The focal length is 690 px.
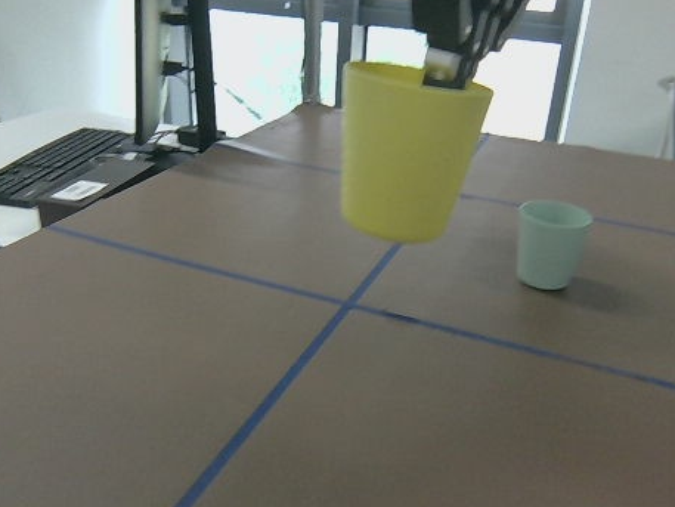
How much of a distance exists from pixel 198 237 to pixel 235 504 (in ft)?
1.460

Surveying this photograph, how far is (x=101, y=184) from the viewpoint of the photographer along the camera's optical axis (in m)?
1.093

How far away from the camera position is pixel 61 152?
4.490 feet

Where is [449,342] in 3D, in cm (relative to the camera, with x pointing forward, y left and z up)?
(66.2, -10.9, -8.6)

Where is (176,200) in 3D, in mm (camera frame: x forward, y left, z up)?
(947, 222, 73)

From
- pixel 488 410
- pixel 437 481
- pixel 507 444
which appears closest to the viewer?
pixel 437 481

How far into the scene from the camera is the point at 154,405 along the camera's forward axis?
54.1 cm

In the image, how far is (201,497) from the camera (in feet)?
1.497

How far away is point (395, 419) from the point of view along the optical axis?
54.8 centimetres

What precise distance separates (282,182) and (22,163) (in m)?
0.583

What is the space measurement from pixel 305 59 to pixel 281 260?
30.49 inches

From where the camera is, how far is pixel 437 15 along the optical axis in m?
0.354

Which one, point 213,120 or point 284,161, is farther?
point 213,120

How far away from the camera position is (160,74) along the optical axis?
1.183 m

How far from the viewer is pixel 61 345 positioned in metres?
0.610

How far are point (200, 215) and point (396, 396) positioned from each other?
43.8 centimetres

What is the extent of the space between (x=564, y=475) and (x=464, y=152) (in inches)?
10.41

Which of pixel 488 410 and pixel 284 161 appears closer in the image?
pixel 488 410

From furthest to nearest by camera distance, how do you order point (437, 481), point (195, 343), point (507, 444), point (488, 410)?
point (195, 343)
point (488, 410)
point (507, 444)
point (437, 481)

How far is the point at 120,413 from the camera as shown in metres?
0.531

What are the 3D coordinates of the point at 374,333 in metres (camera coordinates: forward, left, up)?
(0.667, -0.036, -0.078)

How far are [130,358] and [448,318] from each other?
0.315 meters

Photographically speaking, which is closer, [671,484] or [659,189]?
[671,484]
